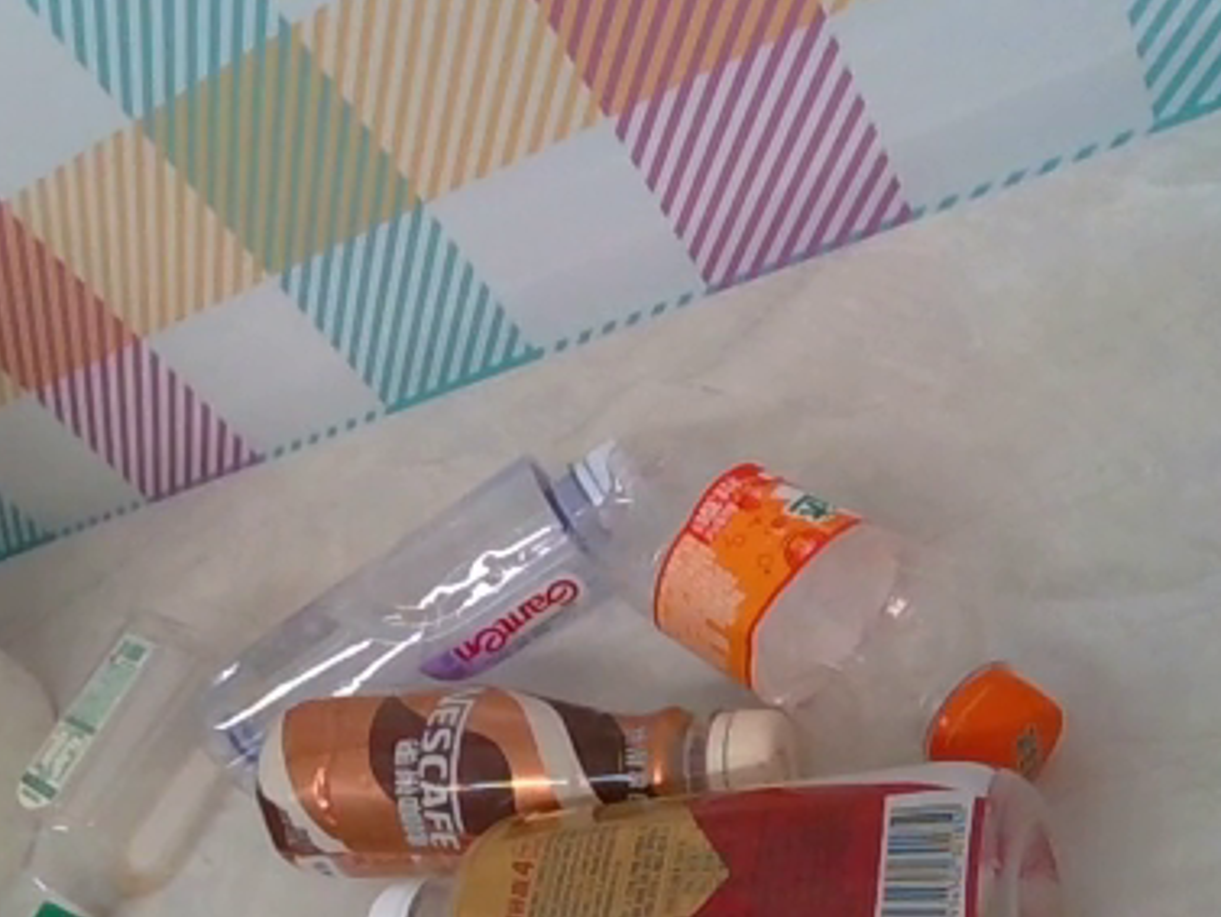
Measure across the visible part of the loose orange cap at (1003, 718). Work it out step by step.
Physical span ≈ 3.2 cm
Edges: (938, 706), (1065, 731)
Span in pixels = sqrt((1065 - 938)^2 + (731 - 706)^2) = 129 px
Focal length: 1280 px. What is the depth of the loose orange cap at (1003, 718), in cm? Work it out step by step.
Distance from the camera = focal length * physical span / span in pixels = 1280 * 3.2 / 129 = 31.8 cm
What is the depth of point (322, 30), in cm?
47.2
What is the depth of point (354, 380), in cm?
61.9
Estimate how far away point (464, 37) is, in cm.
46.5
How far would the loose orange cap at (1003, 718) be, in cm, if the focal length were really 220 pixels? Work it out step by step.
Distance from the camera = focal length * physical span / span in pixels = 220 * 3.2 / 129 = 5.5 cm
